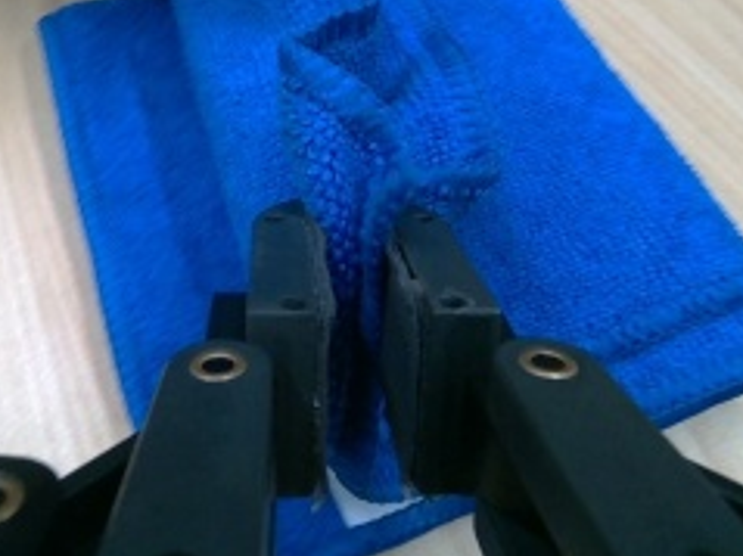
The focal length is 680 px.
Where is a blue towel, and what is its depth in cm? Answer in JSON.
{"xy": [355, 69], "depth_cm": 11.7}
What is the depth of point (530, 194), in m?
0.135
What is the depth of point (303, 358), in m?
0.074
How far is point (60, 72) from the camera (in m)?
0.177
